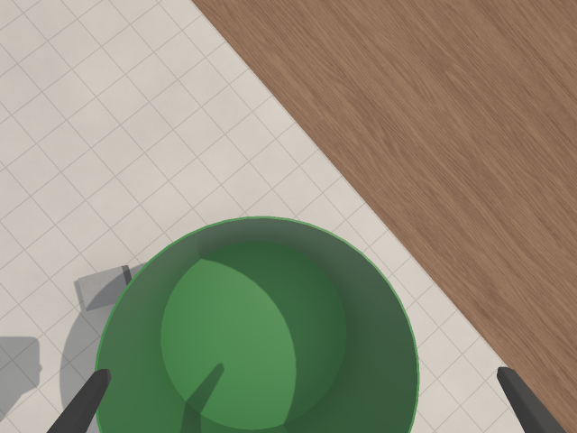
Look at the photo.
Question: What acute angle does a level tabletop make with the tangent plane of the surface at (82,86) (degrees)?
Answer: 0

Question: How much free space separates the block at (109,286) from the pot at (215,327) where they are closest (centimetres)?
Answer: 1.6

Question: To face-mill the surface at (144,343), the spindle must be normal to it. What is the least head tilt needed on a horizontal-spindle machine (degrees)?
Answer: 7

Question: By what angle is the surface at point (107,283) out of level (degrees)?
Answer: 0

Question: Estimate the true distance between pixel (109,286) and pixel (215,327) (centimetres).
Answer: 7.0

